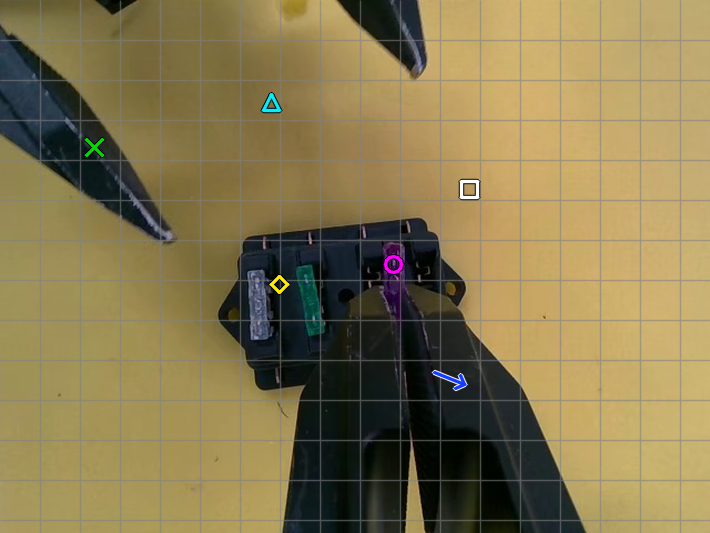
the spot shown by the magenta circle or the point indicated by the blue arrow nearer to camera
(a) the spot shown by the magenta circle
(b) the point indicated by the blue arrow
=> (b)
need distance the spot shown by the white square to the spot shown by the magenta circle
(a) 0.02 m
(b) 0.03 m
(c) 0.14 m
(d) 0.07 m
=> (d)
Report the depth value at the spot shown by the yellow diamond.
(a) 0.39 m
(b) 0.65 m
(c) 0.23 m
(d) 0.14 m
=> (d)
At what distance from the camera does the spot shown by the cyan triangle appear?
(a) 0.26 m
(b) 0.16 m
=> (b)
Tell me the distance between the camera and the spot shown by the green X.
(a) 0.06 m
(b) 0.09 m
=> (b)
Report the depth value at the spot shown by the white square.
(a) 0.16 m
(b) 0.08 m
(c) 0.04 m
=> (a)
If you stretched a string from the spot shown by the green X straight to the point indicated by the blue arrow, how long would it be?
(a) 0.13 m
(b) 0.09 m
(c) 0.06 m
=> (b)
